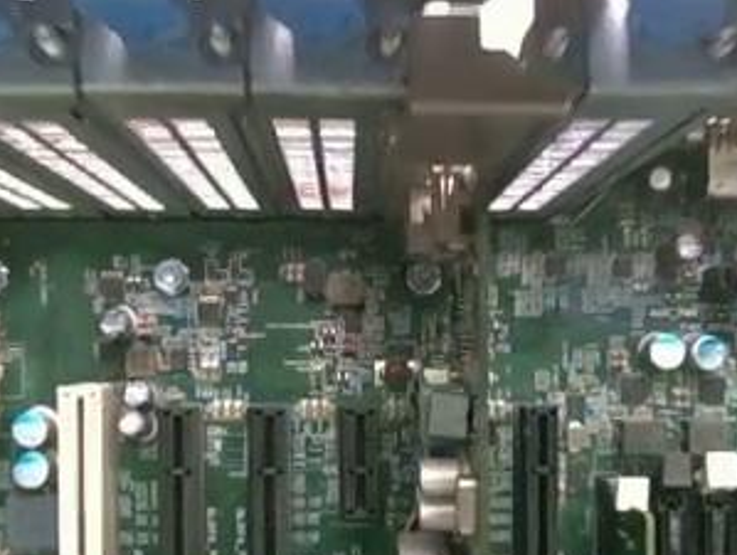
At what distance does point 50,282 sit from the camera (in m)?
0.226

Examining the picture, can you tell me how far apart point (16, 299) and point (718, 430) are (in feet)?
0.543

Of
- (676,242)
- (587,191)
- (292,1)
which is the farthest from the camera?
(676,242)

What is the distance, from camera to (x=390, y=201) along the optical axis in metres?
0.200

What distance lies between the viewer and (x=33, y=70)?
4.71 inches

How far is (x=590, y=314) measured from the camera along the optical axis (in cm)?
22.8

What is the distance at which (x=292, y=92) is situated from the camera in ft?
0.401

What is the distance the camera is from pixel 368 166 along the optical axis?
6.58 inches

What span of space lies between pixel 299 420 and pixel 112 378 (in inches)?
1.74

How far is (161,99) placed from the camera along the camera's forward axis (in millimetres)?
125

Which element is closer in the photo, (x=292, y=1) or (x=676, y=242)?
(x=292, y=1)

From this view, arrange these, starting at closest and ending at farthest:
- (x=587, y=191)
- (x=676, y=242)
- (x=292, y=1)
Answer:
(x=292, y=1) < (x=587, y=191) < (x=676, y=242)

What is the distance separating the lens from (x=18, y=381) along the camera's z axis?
22.3 centimetres

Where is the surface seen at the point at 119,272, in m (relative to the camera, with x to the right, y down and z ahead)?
(-0.058, -0.001, 0.227)

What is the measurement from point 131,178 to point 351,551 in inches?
3.95

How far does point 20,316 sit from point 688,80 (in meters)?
0.162

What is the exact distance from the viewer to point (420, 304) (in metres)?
0.228

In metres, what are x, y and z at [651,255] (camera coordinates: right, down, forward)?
(0.067, -0.005, 0.229)

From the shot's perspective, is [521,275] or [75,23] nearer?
[75,23]

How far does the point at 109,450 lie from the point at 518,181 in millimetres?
108

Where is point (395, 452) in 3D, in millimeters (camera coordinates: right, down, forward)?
(6, 41, 224)

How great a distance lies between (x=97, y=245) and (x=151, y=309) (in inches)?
0.76

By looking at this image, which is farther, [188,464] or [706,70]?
[188,464]
